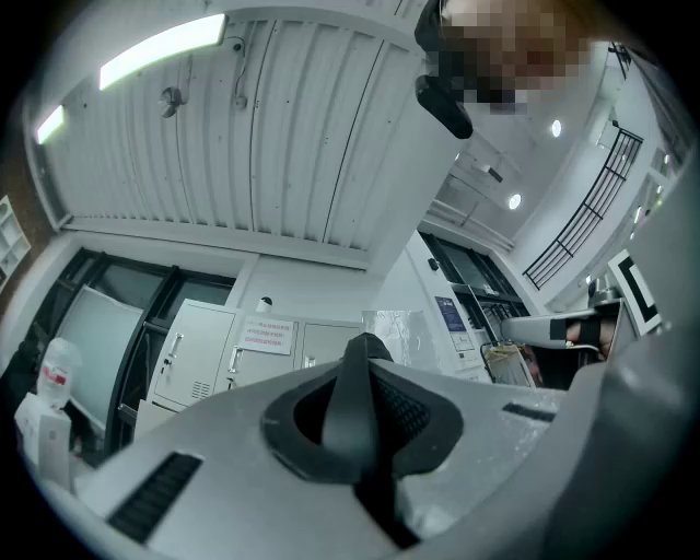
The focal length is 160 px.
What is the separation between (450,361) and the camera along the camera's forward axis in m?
1.26

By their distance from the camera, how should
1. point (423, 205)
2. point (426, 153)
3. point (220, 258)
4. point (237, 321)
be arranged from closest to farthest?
point (237, 321), point (426, 153), point (423, 205), point (220, 258)

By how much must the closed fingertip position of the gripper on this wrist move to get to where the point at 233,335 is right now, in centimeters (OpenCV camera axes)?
(-49.0, 17.9, 46.8)

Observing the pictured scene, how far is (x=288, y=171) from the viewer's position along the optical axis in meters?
1.13

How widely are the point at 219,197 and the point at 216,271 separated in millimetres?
752

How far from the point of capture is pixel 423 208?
1.19 m

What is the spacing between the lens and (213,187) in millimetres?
1091

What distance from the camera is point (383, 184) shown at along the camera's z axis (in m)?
1.29

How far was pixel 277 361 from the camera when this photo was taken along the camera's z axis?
57.6 cm

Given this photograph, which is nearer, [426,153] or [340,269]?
[426,153]

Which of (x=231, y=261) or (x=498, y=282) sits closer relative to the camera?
(x=231, y=261)

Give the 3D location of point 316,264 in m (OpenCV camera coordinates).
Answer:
(-0.341, -0.148, 1.621)

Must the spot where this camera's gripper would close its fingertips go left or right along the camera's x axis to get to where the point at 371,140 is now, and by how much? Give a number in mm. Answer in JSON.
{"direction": "right", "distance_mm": 146}

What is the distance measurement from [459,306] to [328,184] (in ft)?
6.44

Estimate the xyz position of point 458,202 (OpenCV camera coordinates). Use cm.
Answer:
(276.0, -195.0, 357.5)

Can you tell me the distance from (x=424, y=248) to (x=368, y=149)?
6.087ft

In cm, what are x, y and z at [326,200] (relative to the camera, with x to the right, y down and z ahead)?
(-21.3, -68.5, 135.7)

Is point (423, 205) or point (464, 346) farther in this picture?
point (464, 346)

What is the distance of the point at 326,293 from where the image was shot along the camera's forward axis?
1.42 m

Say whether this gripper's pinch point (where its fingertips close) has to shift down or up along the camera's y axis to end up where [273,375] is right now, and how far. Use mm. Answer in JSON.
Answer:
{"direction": "down", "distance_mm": 311}

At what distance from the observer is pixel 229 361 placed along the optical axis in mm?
509

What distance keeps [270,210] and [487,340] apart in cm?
332.7

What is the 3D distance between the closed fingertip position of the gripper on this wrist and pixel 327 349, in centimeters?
62.7

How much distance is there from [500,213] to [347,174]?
5.12 m

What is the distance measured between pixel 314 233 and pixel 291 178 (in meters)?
0.56

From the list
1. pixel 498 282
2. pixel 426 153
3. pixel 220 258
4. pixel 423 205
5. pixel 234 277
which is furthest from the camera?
pixel 498 282

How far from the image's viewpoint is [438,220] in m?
3.71
